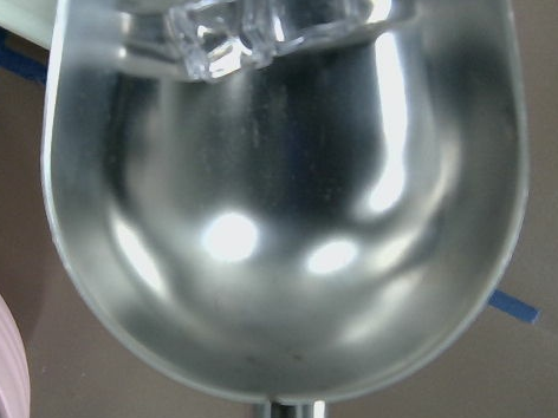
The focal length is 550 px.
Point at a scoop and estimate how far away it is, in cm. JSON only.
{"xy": [285, 230], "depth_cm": 14.0}
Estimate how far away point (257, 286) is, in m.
0.13
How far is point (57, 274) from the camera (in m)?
0.30
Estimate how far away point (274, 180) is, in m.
0.14
